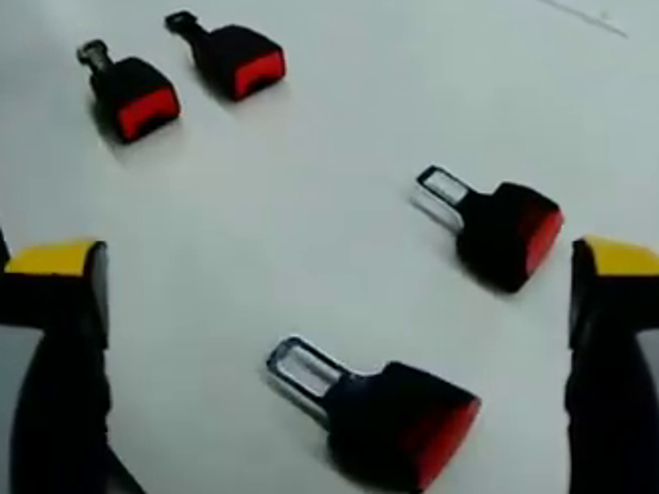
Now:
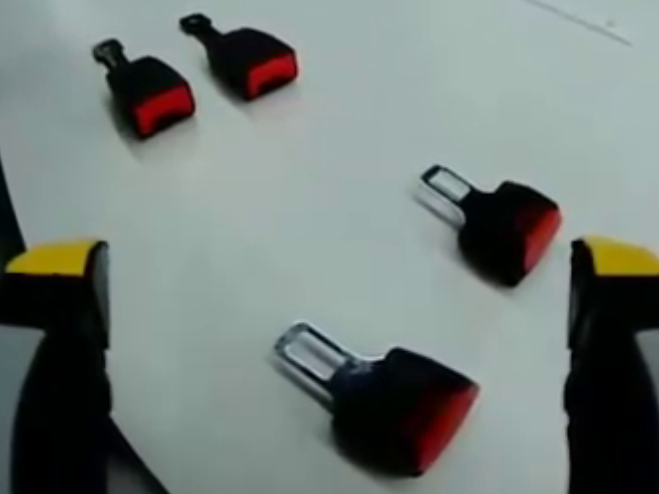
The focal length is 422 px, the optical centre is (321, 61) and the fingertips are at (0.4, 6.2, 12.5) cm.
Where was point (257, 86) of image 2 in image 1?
[245, 86]
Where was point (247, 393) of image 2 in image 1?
[240, 409]
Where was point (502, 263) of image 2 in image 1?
[503, 269]
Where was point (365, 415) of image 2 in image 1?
[362, 432]
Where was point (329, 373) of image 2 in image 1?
[323, 389]
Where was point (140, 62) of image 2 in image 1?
[124, 64]
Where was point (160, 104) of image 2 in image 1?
[144, 107]
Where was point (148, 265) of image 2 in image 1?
[138, 272]
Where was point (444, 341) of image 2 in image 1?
[444, 353]
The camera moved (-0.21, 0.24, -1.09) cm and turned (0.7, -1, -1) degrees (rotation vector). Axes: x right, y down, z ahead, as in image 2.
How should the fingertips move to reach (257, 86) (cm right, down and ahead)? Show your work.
In image 1: (245, 86)
Lens distortion: small
Corrected for the turn = (245, 86) rotated by (-0.7, 1, 1) degrees = (252, 90)
Parallax in x = 252 - 257 = -5 px, too small to triangulate
Estimated depth ~ 31.4 cm
Right of the camera = (x - centre x) * depth / focal length = (257 - 321) * 31.4 / 422 = -4.8 cm
Down from the camera = (y - centre y) * depth / focal length = (86 - 61) * 31.4 / 422 = 1.9 cm
Offset = (right, down, depth) - fingertips = (-4.8, 1.9, 31.4) - (0.4, 6.2, 12.5) = (-5.2, -4.3, 18.9) cm
Between the fingers? no
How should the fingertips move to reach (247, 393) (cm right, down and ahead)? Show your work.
In image 1: (240, 409)
Lens distortion: too large to triangulate
Estimated depth ~ 14.3 cm
Right of the camera ~ -3.3 cm
Down from the camera ~ 14.8 cm
Offset = (right, down, depth) - fingertips = (-3.3, 14.8, 14.3) - (0.4, 6.2, 12.5) = (-3.7, 8.6, 1.8) cm
Between the fingers? no
